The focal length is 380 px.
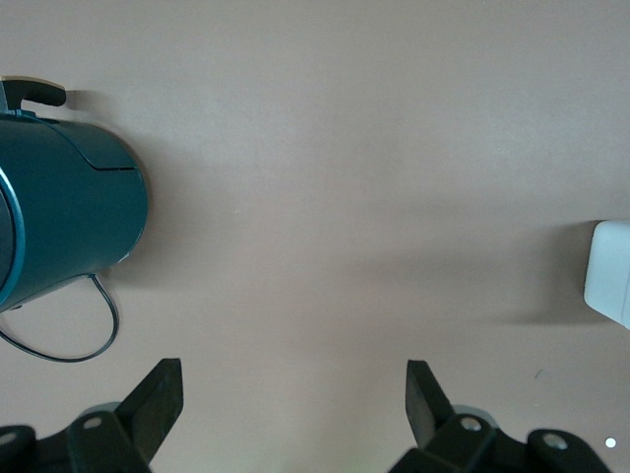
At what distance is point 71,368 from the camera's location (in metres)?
0.658

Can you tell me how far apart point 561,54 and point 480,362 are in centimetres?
48.7

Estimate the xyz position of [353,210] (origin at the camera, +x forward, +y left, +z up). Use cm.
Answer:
(59.5, -5.6, 4.7)

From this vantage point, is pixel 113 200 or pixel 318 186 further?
pixel 318 186

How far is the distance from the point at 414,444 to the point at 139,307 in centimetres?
53.2

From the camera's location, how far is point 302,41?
1.804 ft

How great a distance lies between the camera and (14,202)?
349 millimetres

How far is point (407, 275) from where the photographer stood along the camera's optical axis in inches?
24.11

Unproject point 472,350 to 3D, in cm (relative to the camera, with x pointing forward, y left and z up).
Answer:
(63.4, -25.7, -18.3)

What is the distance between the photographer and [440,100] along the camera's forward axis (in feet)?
1.840

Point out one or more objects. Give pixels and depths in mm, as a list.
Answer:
- teal cylinder (63, 212): 405 mm

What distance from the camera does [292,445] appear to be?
67.7 cm

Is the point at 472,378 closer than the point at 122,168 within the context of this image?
No

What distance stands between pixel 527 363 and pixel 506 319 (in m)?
0.088

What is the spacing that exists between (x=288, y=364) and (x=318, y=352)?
5.5 cm

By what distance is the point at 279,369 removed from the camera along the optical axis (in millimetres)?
649

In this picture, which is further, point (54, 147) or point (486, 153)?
point (486, 153)

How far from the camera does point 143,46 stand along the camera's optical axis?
55.6 cm
